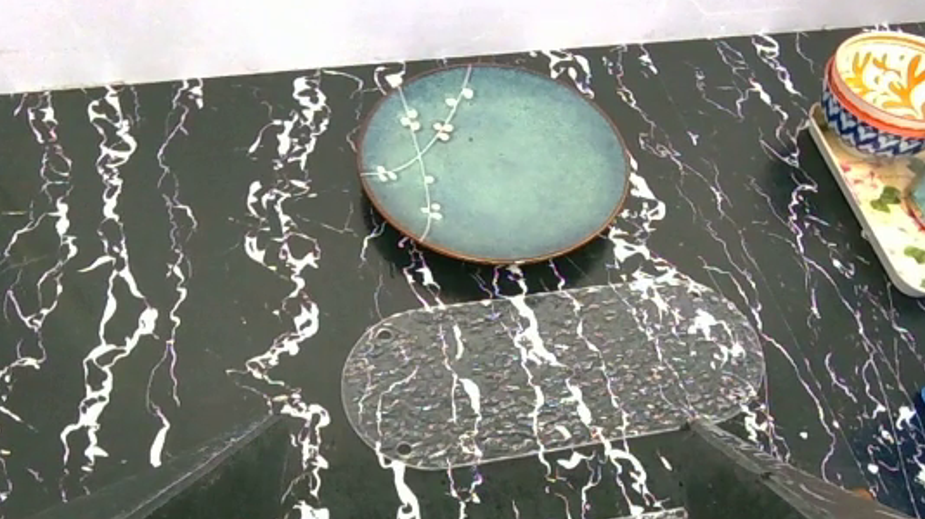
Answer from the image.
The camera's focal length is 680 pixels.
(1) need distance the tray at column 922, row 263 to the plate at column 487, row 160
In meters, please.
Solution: 0.361 meters
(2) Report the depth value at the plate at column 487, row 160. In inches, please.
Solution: 21.6 inches
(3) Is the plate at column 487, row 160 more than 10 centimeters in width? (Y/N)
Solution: Y
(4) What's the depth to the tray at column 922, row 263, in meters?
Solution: 0.541 meters
